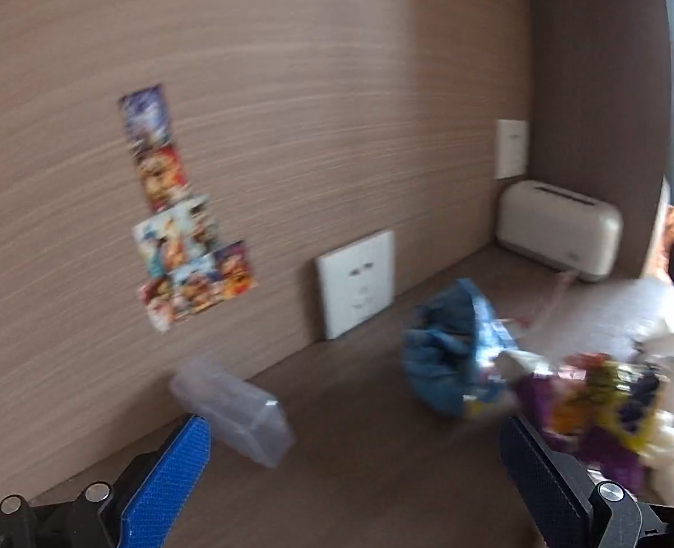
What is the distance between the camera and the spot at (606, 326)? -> ~31 cm
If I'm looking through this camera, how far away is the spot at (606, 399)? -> ~16 cm
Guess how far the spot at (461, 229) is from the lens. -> ~43 cm
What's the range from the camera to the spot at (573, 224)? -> ~37 cm
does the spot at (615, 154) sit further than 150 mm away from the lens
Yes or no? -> Yes
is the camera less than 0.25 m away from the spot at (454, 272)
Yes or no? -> No
